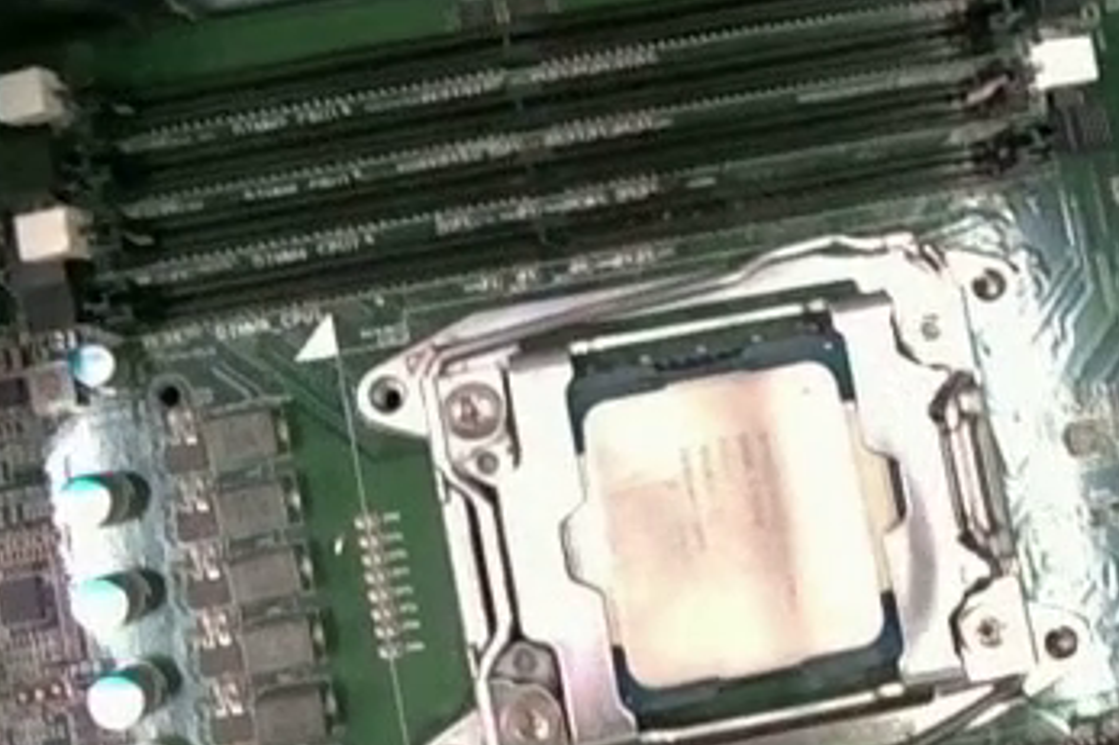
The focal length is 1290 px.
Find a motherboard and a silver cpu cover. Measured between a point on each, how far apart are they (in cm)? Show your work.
Motherboard: at (275, 462), depth: about 19.1 cm
Silver cpu cover: at (720, 491), depth: about 18.7 cm
Difference across the image: about 6.6 cm
Depth difference = 19.1 - 18.7 = 0.4 cm
Distance = sqrt(difference across the image^2 + depth difference^2) = sqrt(6.6^2 + 0.4^2) = 6.6 cm
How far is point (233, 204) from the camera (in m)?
0.192
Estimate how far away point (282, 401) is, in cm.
19.3
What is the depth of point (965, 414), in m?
0.193
